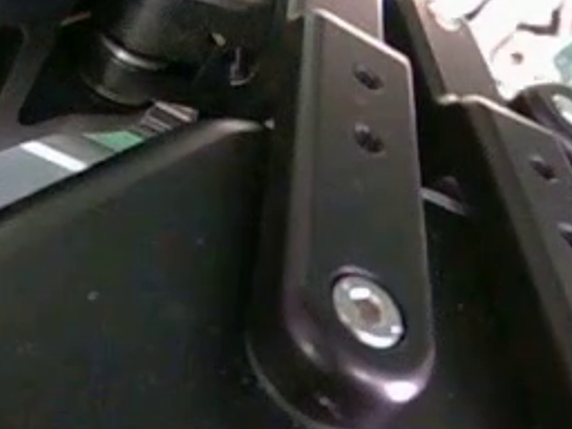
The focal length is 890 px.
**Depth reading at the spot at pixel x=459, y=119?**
The depth is 9.9cm.

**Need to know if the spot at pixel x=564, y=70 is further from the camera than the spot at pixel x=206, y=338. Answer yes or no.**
Yes.

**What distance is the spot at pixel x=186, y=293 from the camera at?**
About 6.6cm from the camera.

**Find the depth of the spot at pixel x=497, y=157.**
Around 9.3cm.

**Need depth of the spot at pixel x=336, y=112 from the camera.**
Estimated at 8.4cm.

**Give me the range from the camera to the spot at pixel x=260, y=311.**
The spot at pixel x=260, y=311 sits about 6.5cm away.

